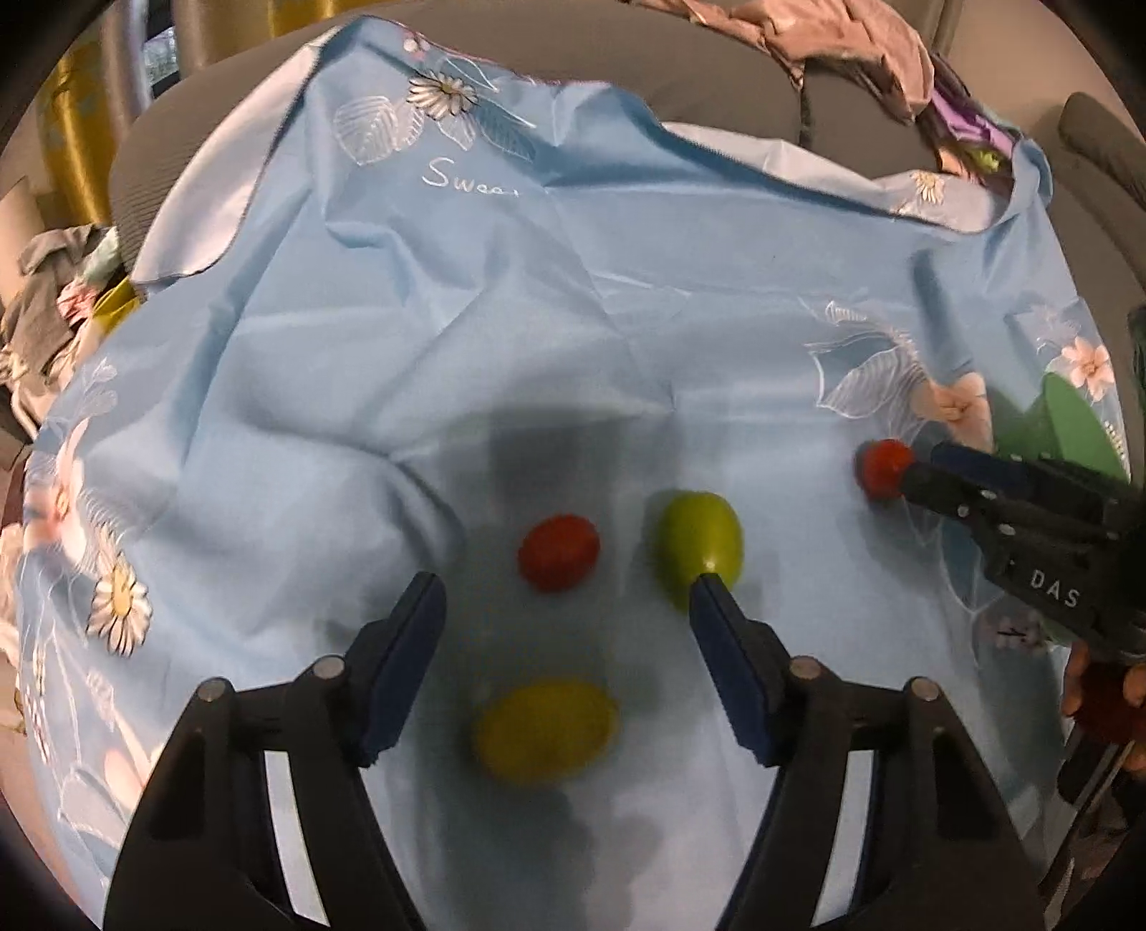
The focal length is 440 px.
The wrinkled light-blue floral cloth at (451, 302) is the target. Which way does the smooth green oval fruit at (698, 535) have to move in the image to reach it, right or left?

left

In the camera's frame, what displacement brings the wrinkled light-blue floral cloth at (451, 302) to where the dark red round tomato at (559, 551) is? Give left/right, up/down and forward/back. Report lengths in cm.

right 6.0, down 11.6 and back 6.9

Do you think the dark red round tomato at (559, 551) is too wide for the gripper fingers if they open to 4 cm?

no

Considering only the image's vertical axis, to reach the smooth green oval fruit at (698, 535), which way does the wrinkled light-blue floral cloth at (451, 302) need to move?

down

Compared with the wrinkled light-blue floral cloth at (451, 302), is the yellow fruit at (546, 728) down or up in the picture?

down

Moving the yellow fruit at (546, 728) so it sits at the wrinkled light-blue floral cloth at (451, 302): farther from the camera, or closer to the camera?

farther

